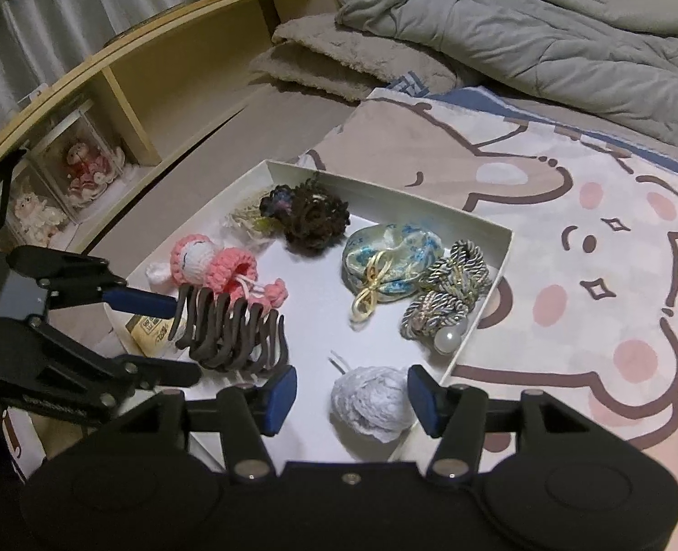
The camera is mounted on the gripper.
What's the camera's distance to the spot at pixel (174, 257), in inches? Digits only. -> 13.0
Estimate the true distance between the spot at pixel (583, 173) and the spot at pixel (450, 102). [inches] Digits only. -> 9.3
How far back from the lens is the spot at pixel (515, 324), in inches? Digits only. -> 9.8
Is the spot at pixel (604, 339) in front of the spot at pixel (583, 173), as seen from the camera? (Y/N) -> Y
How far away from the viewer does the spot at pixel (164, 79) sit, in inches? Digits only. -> 28.6
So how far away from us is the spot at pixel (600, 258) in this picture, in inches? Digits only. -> 10.1
